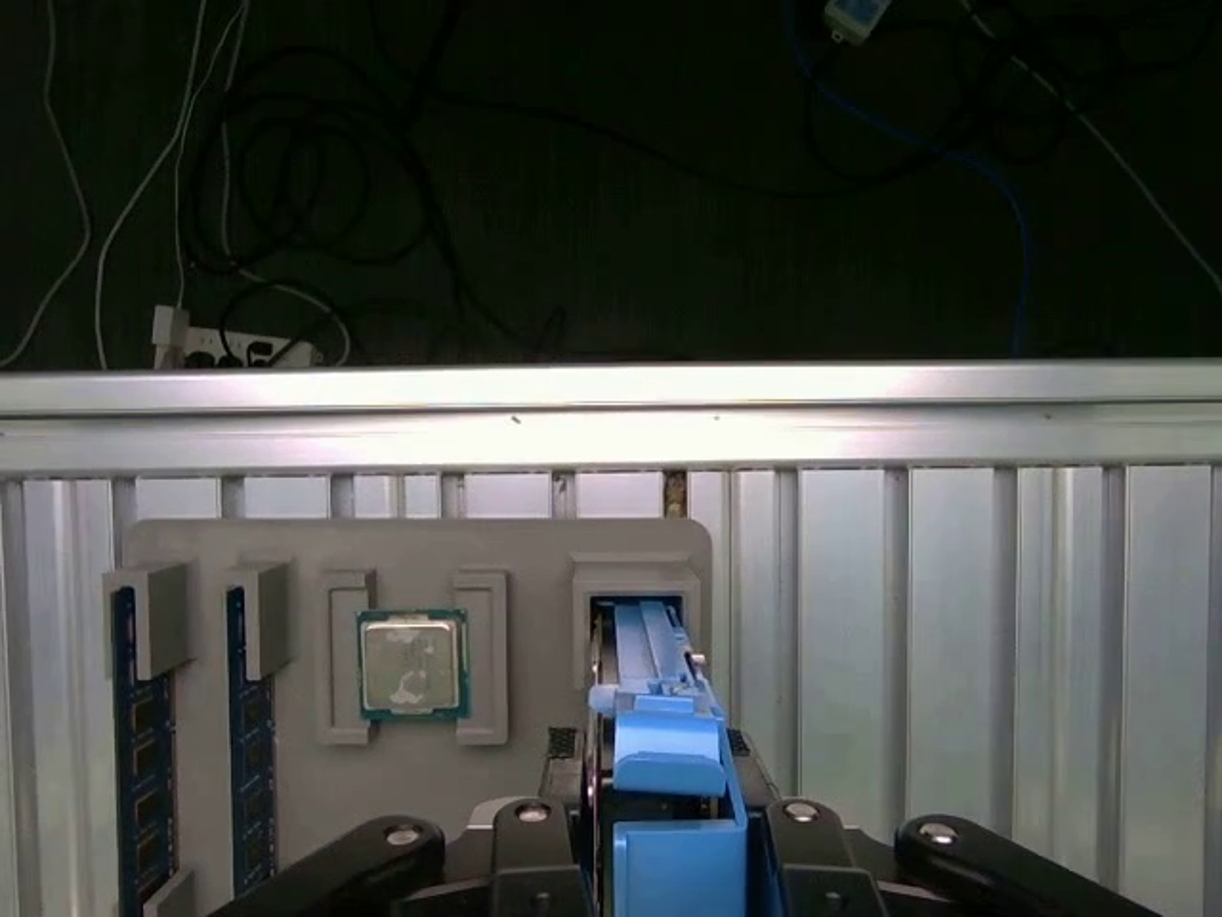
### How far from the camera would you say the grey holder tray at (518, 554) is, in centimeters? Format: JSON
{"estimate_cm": 26}

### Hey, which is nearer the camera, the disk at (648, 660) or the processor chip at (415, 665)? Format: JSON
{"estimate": "disk"}

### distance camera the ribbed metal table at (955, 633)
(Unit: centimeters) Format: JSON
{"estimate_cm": 27}

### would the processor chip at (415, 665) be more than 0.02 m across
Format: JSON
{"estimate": true}

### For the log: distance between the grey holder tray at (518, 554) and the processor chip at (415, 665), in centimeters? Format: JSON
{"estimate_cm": 5}

